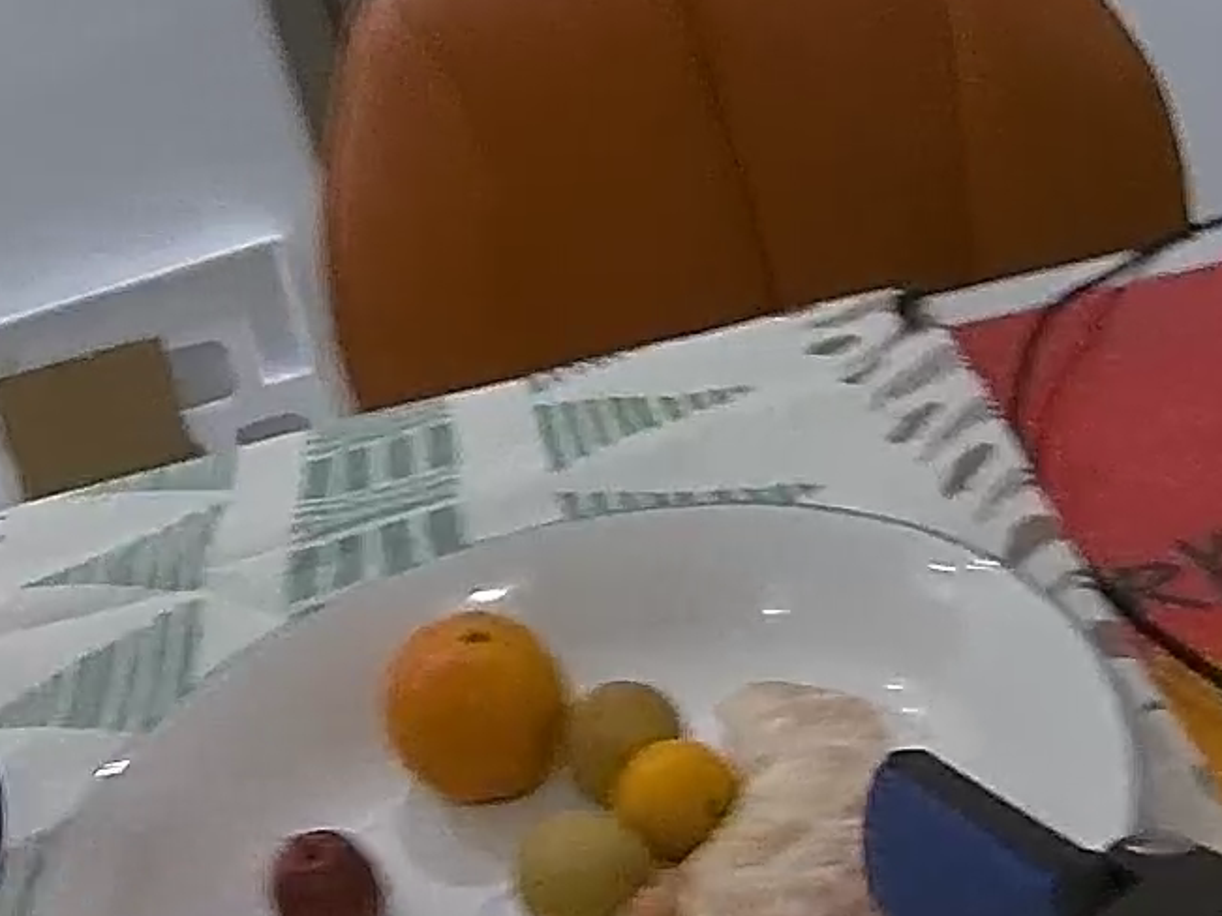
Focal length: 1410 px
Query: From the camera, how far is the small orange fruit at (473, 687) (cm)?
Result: The camera is 29.4 cm from the small orange fruit at (473, 687).
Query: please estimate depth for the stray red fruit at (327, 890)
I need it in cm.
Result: It's roughly 26.7 cm from the lens.
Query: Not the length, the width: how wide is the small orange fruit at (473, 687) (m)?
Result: It's about 0.039 m across.
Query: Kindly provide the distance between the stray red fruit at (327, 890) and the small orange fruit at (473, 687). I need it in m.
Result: My estimate is 0.054 m.
